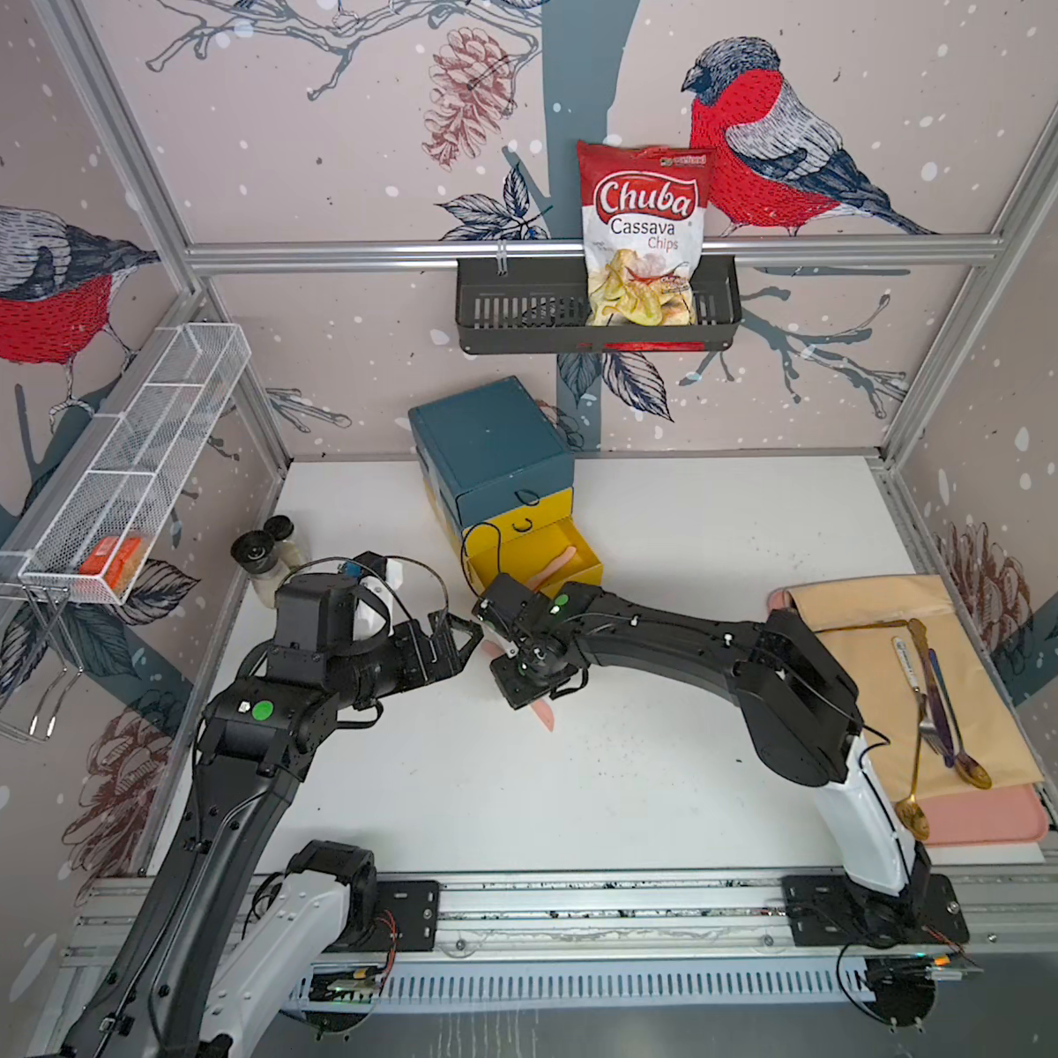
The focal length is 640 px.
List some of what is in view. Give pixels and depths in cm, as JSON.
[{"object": "teal yellow drawer cabinet", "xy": [496, 468], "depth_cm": 90.7}]
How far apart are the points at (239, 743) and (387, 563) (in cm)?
23.8
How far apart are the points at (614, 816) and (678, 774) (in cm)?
10.3
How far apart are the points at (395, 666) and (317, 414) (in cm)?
73.4
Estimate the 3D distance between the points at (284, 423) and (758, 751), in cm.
102.4
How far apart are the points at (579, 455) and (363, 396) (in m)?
0.428
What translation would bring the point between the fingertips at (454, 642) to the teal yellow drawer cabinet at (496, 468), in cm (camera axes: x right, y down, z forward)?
3.2, -21.0, 17.5
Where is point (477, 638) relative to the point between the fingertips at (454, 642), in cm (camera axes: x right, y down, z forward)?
3.1, -1.2, -4.2
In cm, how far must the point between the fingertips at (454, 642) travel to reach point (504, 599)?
7.8
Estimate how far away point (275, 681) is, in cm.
54.2
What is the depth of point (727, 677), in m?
0.534
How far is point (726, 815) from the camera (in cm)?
82.3
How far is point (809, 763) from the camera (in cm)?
51.7
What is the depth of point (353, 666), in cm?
59.0
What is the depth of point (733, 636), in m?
0.555
